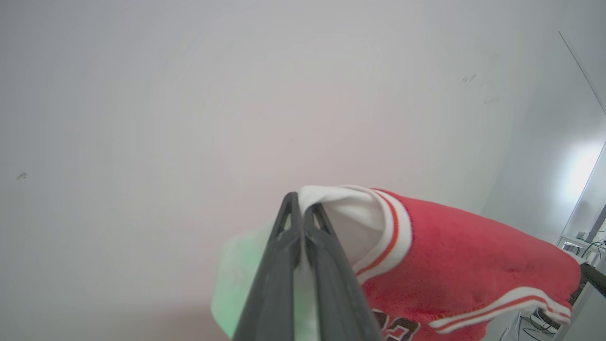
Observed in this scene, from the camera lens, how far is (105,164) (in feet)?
0.73

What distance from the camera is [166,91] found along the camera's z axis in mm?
226

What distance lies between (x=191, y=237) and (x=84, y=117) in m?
0.16

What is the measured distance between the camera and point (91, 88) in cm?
20.2

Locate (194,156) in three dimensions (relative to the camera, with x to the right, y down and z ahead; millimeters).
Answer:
(-115, -8, 252)

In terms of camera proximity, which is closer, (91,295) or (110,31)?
(110,31)

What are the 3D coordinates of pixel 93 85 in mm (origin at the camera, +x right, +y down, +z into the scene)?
(-186, -70, 202)

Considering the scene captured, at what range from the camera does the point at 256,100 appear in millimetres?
258

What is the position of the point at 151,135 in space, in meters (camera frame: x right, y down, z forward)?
(-0.150, -0.028, 0.232)

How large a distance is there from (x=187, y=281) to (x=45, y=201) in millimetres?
168

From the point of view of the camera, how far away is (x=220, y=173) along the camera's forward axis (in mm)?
267

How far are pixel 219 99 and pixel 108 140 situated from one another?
11.3cm

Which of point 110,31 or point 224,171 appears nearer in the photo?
point 110,31

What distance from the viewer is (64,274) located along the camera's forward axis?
0.764 feet

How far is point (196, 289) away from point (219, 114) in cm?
22.0

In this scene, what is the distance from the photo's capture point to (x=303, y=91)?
0.28 meters

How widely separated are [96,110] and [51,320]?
0.792 ft

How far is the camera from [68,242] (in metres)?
0.23

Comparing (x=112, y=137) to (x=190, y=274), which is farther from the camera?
(x=190, y=274)

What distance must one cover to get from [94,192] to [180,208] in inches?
3.19

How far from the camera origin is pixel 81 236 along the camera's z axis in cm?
23.0
